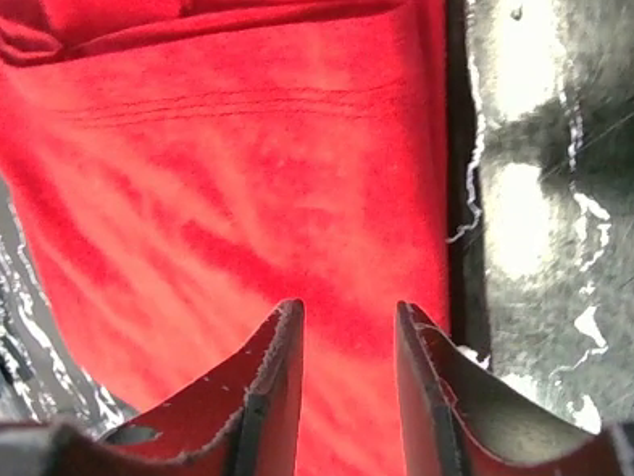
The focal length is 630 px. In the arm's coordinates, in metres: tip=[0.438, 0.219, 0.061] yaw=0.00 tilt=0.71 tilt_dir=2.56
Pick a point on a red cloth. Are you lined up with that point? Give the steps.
Red cloth: at (189, 47)
Going straight down, the gripper lands at: (428, 248)
Error right in the picture ≈ -0.074 m
Error up in the picture ≈ 0.049 m
Picture right, in the arm's axes = (cos(yaw), sin(yaw)) = (cos(0.00), sin(0.00)) = (1.000, 0.000)
Picture up, in the arm's axes = (-sin(yaw), cos(yaw)) = (0.000, 1.000)
Move = error right * picture right + error up * picture up = -0.074 * (1.000, 0.000) + 0.049 * (0.000, 1.000) = (-0.074, 0.049) m
Goal = tip + move = (0.438, 0.219) + (-0.074, 0.049) = (0.364, 0.268) m
Distance to move = sqrt((-0.074)^2 + 0.049^2) = 0.089 m
Lined up (within 0.02 m)? 0.089 >= 0.02, so no
